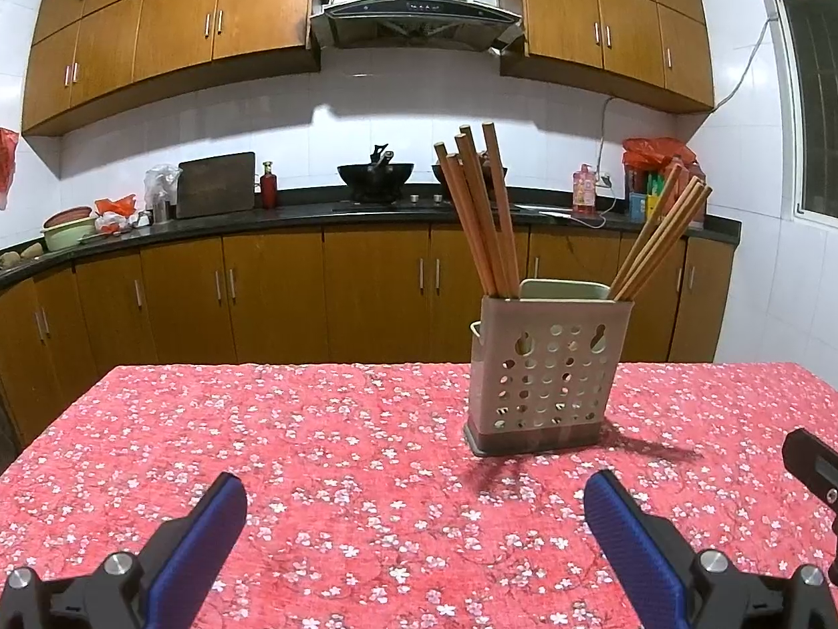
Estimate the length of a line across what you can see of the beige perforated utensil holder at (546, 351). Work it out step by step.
Actual size ≈ 15.8 cm
Opposite edges: (543, 450), (554, 280)
Apparent size = √((554 - 543)² + (450 - 280)²) = 170 px
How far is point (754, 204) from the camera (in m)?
1.360
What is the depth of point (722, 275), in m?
1.593
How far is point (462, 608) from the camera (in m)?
0.214
